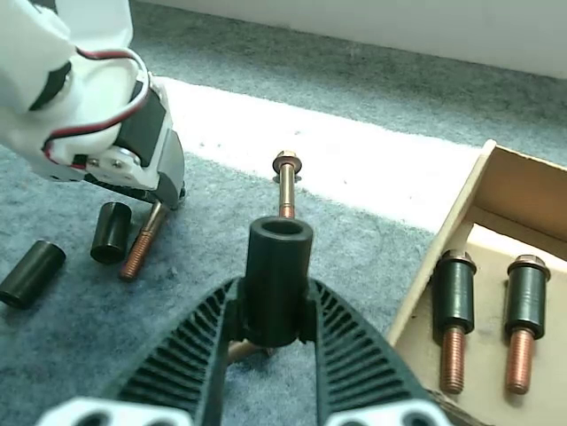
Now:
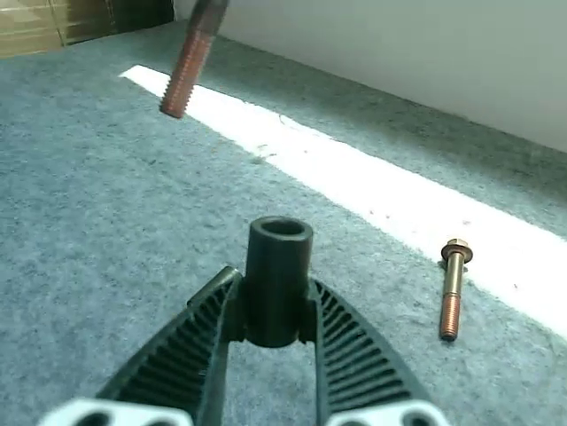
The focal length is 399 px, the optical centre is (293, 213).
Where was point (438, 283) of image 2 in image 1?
[275, 198]
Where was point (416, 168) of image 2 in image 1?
[244, 88]
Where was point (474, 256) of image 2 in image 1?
[303, 165]
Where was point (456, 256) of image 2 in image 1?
[286, 168]
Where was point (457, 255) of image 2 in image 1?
[287, 166]
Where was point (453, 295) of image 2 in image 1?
[286, 205]
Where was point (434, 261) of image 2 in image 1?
[269, 178]
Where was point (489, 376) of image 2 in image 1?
[327, 271]
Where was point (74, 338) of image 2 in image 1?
out of view
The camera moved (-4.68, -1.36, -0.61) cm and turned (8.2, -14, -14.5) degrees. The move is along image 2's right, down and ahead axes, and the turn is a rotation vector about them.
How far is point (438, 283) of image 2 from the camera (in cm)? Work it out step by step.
In image 1: (275, 198)
Lens distortion: small
Corrected for the turn = (275, 198) rotated by (-8.2, 14, 14.5) degrees = (370, 264)
Parallax in x = 370 - 438 = -68 px
Pixels from centre = 370 - 293 = 77 px
Depth = (focal length · move right - pixels from centre · move ahead) / parallax = (399 · (-4.68) - 77 · (-0.61)) / (-68) = (-1867.32 - (-46.97)) / (-68) = -1820.35 / (-68) = 26.8 cm
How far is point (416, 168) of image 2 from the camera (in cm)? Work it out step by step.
In image 1: (244, 88)
Lens distortion: small
Corrected for the turn = (244, 88) rotated by (-8.2, 14, 14.5) degrees = (366, 151)
Parallax in x = 366 - 416 = -50 px
Pixels from centre = 366 - 293 = 73 px
Depth = (focal length · move right - pixels from centre · move ahead) / parallax = (399 · (-4.68) - 73 · (-0.61)) / (-50) = (-1867.32 - (-44.53)) / (-50) = -1822.79 / (-50) = 36.5 cm
